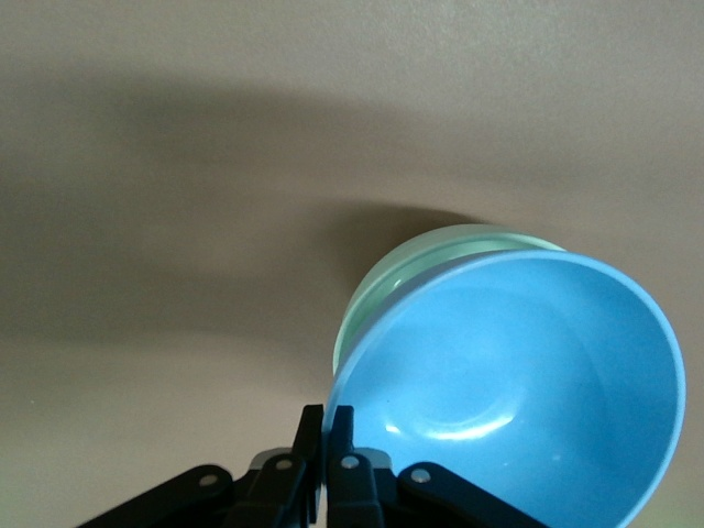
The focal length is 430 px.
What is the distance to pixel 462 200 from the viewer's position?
8.71 inches

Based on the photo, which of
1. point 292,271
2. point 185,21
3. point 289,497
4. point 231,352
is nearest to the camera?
point 289,497

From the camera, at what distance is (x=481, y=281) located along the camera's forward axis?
176mm

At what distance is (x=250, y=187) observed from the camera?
0.21 meters

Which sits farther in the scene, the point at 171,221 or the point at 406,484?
the point at 171,221

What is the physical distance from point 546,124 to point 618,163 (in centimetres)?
4.7

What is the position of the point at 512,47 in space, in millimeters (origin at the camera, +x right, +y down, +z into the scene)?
(70, -99, 190)

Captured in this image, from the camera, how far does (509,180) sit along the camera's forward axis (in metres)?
0.22

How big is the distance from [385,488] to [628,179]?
204 millimetres

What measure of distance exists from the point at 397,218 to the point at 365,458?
0.13 meters

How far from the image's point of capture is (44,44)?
0.18 metres

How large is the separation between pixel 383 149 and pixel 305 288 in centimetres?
8.7

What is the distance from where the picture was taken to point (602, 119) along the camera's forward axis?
20.7cm

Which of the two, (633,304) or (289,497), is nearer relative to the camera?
(289,497)

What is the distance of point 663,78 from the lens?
0.657ft

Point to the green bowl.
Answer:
(440, 259)

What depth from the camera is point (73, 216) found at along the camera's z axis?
0.694 feet

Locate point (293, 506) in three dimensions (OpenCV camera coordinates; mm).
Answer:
(-15, 56, 100)
